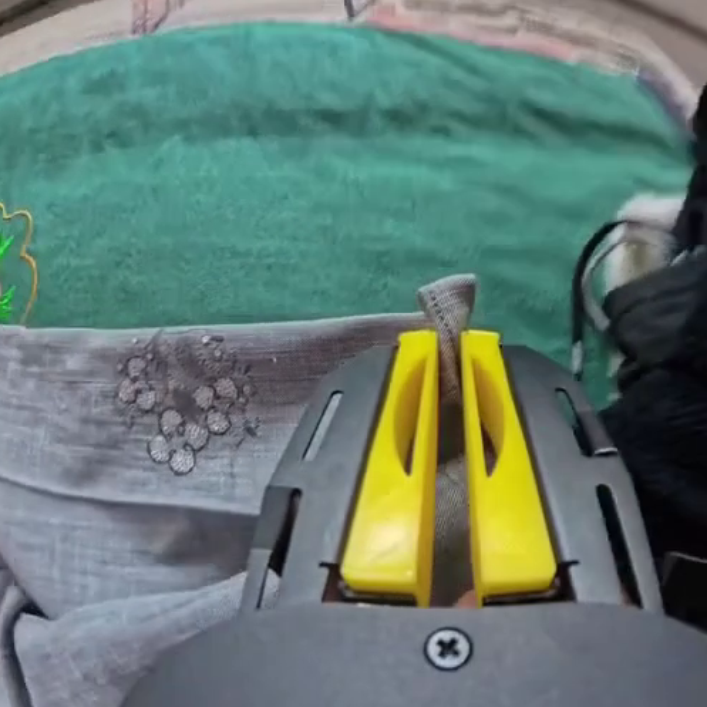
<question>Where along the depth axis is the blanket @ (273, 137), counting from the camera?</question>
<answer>30.7 cm</answer>
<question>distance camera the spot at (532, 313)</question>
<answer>26.5 cm</answer>
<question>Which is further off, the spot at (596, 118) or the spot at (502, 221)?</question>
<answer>The spot at (596, 118)</answer>
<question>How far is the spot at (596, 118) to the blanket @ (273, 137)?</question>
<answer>34.2 cm</answer>
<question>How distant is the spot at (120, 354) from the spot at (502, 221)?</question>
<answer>28.4 cm</answer>
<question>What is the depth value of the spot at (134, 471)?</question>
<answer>21.3 cm</answer>
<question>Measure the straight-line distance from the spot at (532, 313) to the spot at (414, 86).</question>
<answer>24.8 cm</answer>
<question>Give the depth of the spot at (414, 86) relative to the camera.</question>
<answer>33.1 cm</answer>
